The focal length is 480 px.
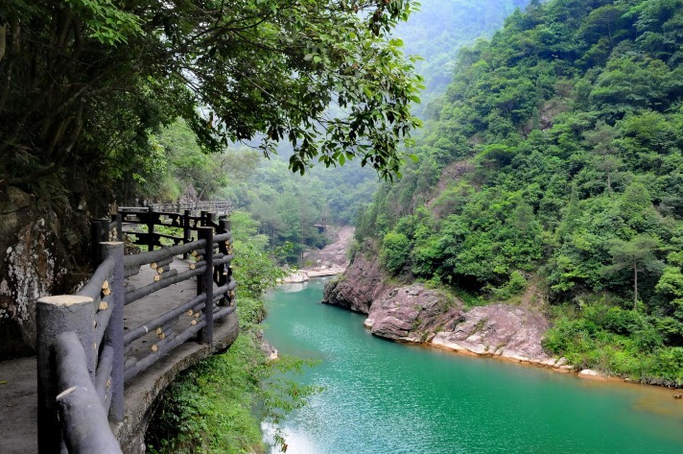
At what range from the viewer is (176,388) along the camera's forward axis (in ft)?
14.0

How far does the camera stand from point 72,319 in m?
1.24

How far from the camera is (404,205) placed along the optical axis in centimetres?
3273

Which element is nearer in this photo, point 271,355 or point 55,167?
point 55,167

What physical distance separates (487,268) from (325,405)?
12420 millimetres

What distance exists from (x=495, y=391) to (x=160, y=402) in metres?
14.8

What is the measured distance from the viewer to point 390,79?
144 inches

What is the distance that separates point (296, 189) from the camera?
64.5 meters

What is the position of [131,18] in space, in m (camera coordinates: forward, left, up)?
(3.04, 1.30, 1.29)

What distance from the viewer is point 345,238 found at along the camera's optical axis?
57168 mm

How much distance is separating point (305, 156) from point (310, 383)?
1354 centimetres

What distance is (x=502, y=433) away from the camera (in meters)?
13.4

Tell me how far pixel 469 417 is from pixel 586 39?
1142 inches

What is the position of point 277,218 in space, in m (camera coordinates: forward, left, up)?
(51.27, 6.70, 0.92)

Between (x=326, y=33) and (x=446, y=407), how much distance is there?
553 inches

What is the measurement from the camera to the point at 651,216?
64.8 ft

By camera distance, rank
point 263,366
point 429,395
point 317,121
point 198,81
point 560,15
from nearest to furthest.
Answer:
point 317,121 < point 198,81 < point 263,366 < point 429,395 < point 560,15

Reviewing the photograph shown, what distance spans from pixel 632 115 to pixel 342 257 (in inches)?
1249

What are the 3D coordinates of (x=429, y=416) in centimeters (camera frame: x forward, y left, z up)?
(1459, -266, -571)

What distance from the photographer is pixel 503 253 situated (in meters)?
24.4

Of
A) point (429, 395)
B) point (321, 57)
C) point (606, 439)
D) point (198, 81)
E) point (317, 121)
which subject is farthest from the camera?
point (429, 395)

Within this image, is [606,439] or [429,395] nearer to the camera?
[606,439]

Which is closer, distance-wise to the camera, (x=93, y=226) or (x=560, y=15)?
(x=93, y=226)
